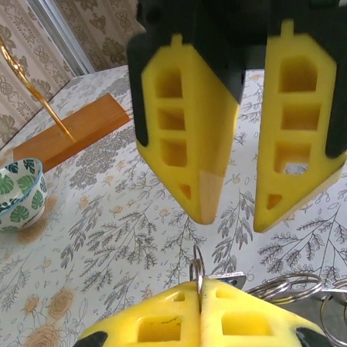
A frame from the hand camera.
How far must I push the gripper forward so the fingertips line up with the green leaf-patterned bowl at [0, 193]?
Roughly 31.5 cm.
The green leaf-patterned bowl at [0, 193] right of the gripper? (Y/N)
N
